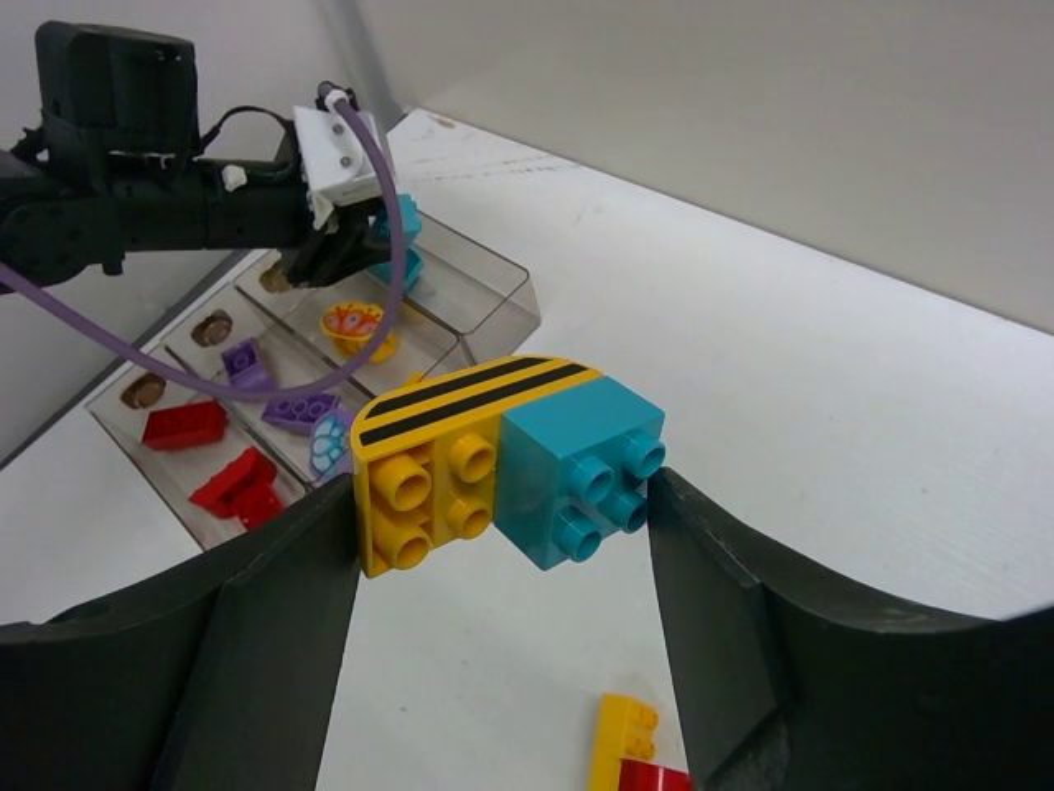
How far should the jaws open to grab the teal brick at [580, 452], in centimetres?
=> 3.1
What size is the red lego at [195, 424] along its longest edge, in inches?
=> 2.7
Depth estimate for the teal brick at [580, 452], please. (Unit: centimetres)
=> 12.7
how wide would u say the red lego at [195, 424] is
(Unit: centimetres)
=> 3.6
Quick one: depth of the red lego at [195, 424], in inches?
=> 21.8
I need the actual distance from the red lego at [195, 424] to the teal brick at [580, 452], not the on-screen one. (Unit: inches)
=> 20.4
